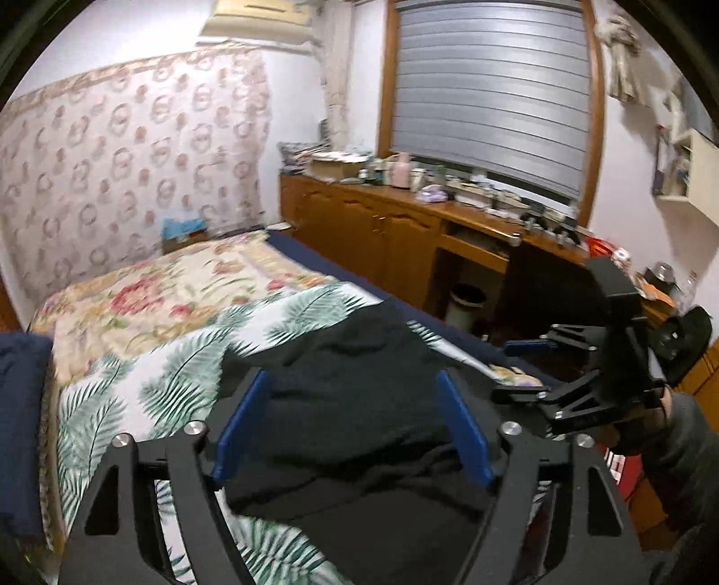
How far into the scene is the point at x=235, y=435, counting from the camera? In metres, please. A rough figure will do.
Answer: The camera is 0.08 metres from the point at x=235, y=435.
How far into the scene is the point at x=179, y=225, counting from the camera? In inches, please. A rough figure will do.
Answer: Around 66 inches.
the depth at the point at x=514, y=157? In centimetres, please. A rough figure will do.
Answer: 127 centimetres.
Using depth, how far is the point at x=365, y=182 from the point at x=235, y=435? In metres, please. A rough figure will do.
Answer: Around 1.95 metres.
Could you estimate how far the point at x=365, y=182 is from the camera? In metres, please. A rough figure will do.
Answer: Roughly 1.81 metres.
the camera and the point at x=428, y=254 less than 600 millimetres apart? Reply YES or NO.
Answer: NO
